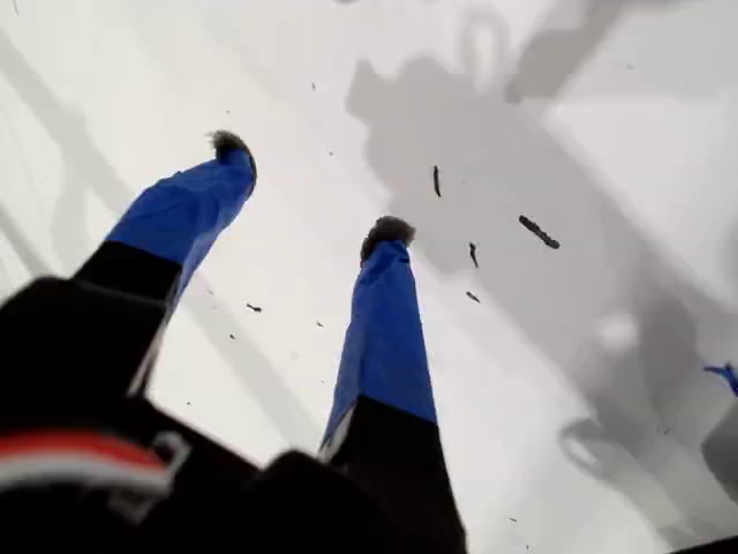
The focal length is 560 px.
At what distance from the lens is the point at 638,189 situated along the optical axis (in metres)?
0.154

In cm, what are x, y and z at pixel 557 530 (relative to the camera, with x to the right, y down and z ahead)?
(7.2, 9.6, 21.5)

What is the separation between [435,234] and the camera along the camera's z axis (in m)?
0.194

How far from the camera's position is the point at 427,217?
7.59 inches

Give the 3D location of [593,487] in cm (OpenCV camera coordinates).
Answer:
(7.9, 7.4, 20.0)

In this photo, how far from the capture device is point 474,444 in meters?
0.223

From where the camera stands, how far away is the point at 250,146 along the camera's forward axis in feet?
0.727

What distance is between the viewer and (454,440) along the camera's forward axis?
0.749 ft

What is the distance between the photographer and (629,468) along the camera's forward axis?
0.621 ft

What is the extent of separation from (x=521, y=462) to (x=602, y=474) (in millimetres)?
29

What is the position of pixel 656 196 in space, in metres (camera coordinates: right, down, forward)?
(0.077, -0.021, 0.152)

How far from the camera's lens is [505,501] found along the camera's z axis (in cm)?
22.5

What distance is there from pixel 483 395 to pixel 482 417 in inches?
0.40

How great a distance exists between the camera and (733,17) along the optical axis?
0.124 m
